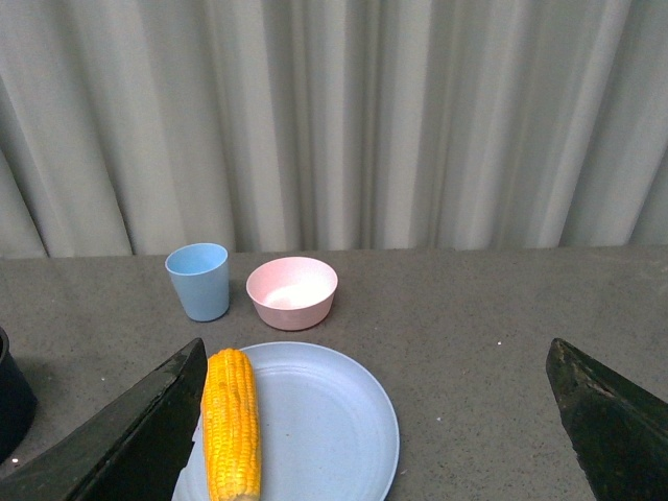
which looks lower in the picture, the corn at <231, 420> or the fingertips In the picture, the corn at <231, 420> appears lower than the fingertips.
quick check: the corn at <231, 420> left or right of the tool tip Left, that's it.
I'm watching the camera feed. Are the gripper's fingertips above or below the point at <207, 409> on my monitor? The gripper's fingertips appear above the point at <207, 409> in the image.
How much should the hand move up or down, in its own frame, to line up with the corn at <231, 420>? Go 22.9 cm down.
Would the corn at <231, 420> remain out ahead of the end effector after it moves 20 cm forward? no
